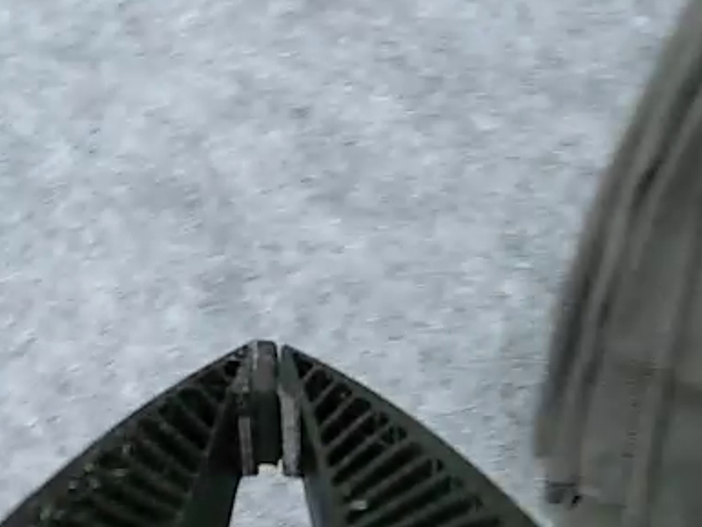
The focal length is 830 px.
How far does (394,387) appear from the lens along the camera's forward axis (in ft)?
0.839

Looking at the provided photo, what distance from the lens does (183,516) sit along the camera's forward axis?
0.094 m

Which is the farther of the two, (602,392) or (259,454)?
(602,392)

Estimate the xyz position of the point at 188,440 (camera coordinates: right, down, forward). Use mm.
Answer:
(-22, 23, 110)

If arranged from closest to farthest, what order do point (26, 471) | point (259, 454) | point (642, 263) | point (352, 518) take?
point (352, 518) < point (259, 454) < point (642, 263) < point (26, 471)

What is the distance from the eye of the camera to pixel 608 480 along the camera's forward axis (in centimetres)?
22.8

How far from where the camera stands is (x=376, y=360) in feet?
0.843

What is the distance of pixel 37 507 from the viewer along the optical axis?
0.092m

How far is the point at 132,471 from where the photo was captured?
9.8 cm

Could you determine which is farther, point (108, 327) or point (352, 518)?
point (108, 327)

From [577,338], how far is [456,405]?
42 millimetres

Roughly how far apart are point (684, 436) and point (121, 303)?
0.173 m

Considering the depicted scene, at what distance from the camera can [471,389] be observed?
0.252m

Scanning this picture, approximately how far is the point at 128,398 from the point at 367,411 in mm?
175

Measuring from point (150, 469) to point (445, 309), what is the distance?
162mm

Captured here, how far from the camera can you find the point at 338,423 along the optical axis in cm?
11.3

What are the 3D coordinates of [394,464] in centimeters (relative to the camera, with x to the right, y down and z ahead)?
(0.5, 2.4, 10.3)

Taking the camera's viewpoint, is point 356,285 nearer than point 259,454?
No

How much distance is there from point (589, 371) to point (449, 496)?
0.480 feet

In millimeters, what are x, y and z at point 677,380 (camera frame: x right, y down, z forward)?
(85, 30, 223)

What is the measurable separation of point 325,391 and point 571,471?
0.442 ft

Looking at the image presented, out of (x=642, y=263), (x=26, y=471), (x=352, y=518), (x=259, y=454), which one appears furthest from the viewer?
(x=26, y=471)

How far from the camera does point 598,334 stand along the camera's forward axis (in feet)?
0.758
